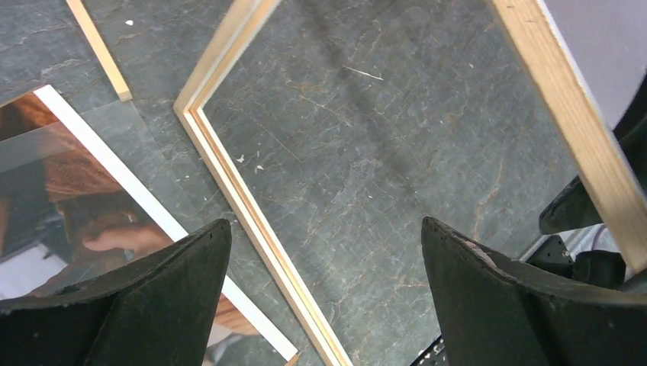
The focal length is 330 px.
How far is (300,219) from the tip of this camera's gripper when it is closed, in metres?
0.276

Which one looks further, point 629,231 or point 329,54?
point 329,54

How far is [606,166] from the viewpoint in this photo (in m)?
0.158

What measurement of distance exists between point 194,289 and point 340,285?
340 mm

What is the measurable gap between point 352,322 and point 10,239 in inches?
14.64

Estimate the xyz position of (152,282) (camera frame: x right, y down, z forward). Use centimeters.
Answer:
(-4.4, 2.5, 8.2)

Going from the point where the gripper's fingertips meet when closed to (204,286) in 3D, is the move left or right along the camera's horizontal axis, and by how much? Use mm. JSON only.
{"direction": "left", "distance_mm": 41}

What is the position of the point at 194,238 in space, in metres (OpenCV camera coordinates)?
(-0.046, 0.019, 0.114)

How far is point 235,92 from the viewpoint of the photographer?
0.416 m

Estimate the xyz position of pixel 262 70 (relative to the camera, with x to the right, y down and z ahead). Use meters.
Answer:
(-0.087, -0.150, 0.436)

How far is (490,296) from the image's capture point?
0.085 m

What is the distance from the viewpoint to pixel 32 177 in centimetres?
31.8

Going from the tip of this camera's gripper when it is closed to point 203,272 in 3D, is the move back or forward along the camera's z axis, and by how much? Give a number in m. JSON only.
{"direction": "back", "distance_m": 0.035}

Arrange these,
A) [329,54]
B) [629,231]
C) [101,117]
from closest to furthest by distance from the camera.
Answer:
[629,231], [101,117], [329,54]

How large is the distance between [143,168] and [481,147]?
515 millimetres

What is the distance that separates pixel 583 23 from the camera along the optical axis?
580 mm

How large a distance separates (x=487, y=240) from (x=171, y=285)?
1.783 ft

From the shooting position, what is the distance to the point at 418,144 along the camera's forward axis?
0.516 metres

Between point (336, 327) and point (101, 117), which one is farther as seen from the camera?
point (336, 327)

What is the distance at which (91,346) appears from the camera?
0.201ft

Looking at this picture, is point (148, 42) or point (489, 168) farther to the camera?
point (489, 168)

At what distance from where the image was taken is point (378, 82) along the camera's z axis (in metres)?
0.506

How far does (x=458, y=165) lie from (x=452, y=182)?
35mm

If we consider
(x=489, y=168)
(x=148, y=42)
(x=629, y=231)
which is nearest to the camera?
(x=629, y=231)

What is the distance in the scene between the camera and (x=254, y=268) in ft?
1.279

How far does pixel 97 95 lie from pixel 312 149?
0.252 meters

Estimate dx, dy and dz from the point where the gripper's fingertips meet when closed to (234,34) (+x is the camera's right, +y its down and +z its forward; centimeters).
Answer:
(-7.6, -14.2, 12.1)
